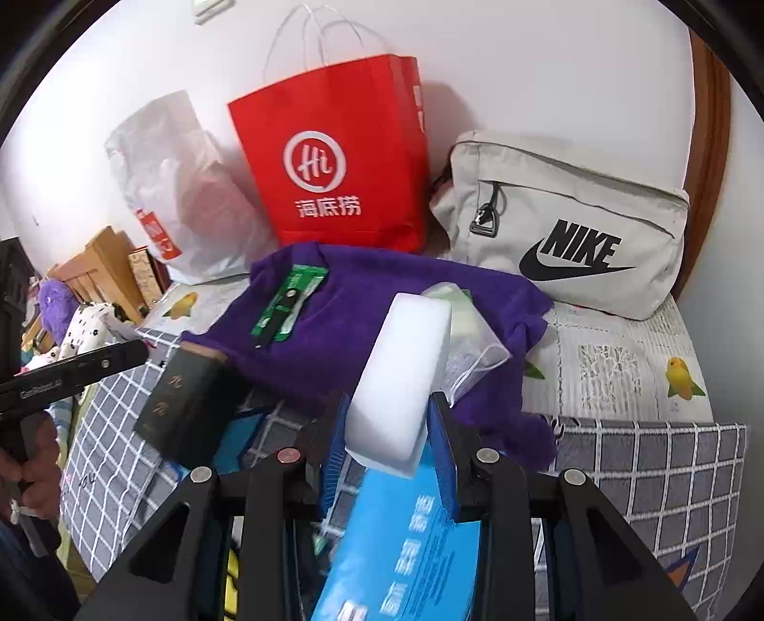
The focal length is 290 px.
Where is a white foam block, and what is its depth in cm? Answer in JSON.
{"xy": [386, 430], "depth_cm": 10.6}
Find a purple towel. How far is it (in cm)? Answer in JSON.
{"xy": [324, 354], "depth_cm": 30.7}
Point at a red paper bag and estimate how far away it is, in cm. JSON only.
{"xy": [335, 143], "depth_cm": 28.8}
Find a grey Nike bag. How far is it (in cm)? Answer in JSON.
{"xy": [539, 210], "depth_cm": 26.7}
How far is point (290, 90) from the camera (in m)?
0.244
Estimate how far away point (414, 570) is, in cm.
12.2
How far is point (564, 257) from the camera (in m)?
0.272
